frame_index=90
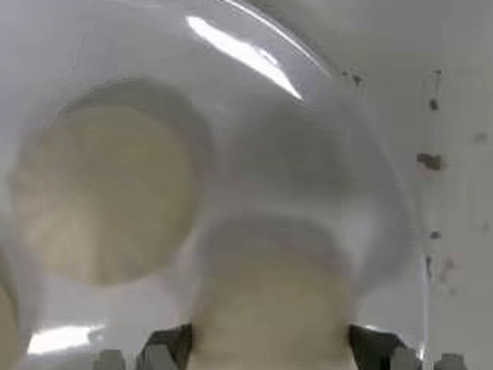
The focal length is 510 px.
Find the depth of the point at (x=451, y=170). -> around 274 mm
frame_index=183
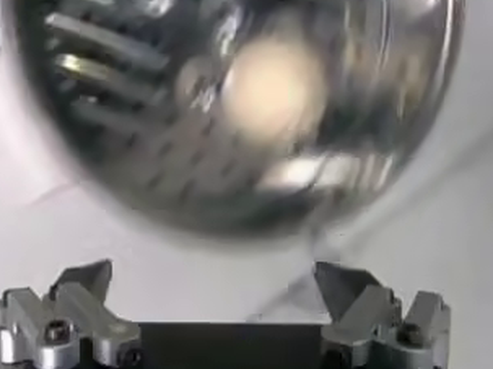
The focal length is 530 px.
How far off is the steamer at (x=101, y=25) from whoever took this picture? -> around 349 mm
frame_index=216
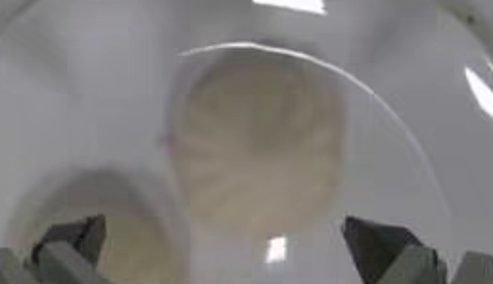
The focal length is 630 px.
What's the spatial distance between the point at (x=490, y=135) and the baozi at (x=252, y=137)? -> around 117 mm
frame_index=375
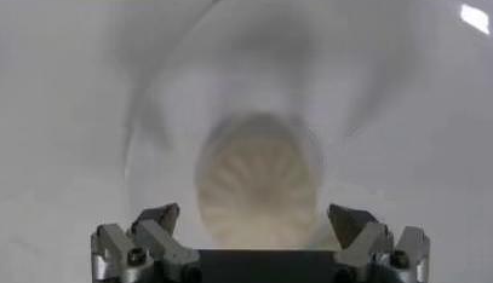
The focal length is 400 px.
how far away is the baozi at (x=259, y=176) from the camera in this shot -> around 282 mm
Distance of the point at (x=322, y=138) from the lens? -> around 285 mm
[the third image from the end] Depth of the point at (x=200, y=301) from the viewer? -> around 571 mm
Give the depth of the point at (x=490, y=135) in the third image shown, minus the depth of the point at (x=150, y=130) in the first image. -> 86 mm
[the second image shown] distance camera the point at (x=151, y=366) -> around 148 mm
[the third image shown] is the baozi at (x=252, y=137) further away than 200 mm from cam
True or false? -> true
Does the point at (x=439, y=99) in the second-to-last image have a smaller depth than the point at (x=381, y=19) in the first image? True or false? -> false
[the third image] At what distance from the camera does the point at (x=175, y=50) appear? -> around 297 mm
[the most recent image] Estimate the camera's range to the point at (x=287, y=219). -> around 287 mm
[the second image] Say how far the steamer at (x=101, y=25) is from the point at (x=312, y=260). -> around 372 mm
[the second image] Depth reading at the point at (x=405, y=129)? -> around 373 mm
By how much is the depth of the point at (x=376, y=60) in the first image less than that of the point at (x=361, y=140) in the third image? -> 50 mm
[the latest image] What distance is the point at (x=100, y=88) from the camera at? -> around 274 mm
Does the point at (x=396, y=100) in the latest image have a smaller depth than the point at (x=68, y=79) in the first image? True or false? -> false
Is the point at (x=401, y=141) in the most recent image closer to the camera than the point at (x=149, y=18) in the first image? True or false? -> false
